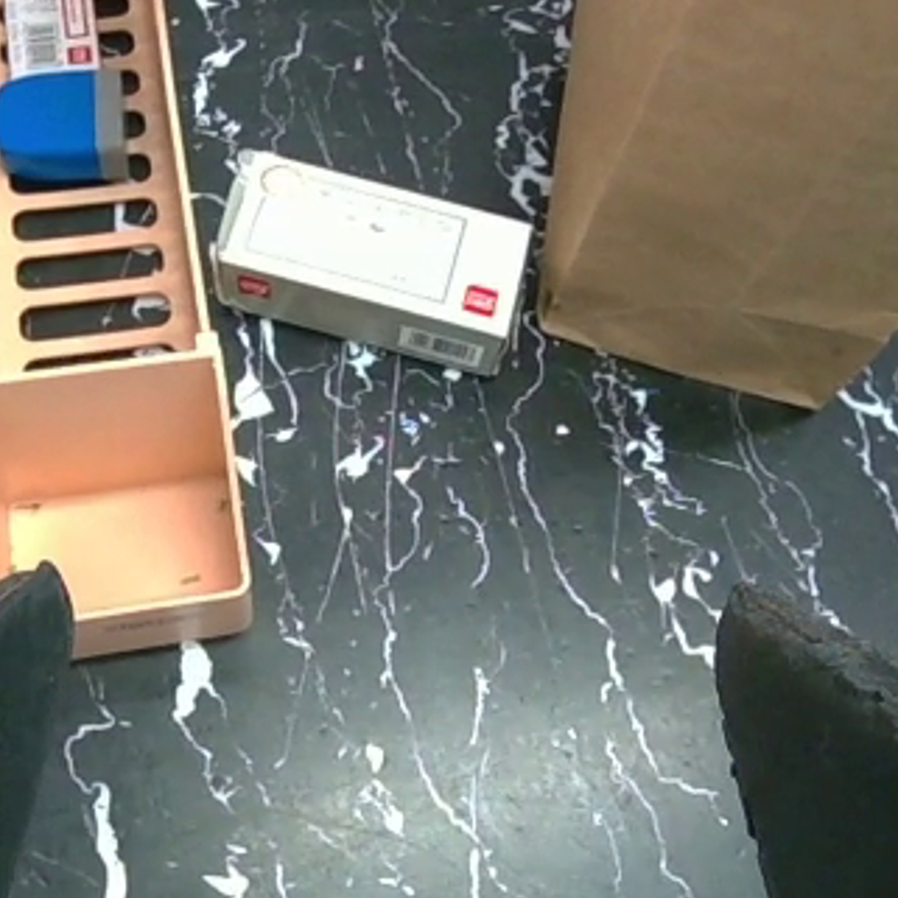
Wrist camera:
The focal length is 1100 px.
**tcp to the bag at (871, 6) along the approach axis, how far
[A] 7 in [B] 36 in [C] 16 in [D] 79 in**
A

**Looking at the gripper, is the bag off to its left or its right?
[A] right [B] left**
A

